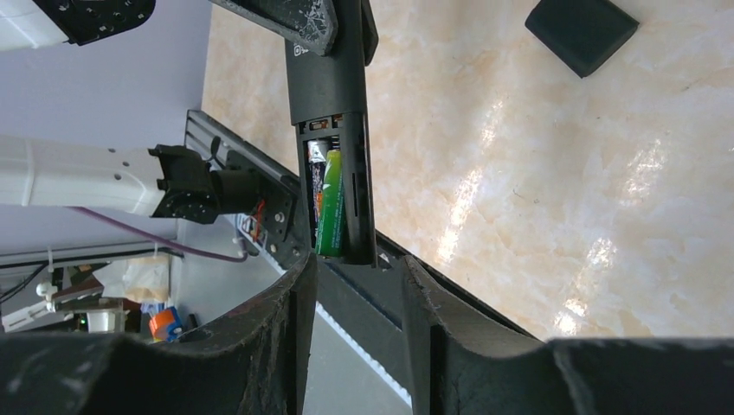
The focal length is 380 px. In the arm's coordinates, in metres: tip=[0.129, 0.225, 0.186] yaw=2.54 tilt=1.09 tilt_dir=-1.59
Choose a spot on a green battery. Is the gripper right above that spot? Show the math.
Green battery: pixel (330, 229)
Where the gripper would land: (357, 261)
Gap right in the picture ≈ -0.006 m
Gap up in the picture ≈ 0.013 m
Picture right, in the arm's axes = (cos(yaw), sin(yaw)) = (cos(2.54), sin(2.54)) = (-0.824, 0.566)
Picture up, in the arm's axes = (-sin(yaw), cos(yaw)) = (-0.566, -0.824)
Move = gap right × picture right + gap up × picture up = -0.006 × (-0.824, 0.566) + 0.013 × (-0.566, -0.824) = (-0.002, -0.014) m
New position = tip + move = (0.129, 0.225) + (-0.002, -0.014) = (0.127, 0.211) m
Length of the move = √((-0.002)² + (-0.014)²) = 0.014 m
Lined up (within 0.02 m)? 0.014 < 0.02, so yes
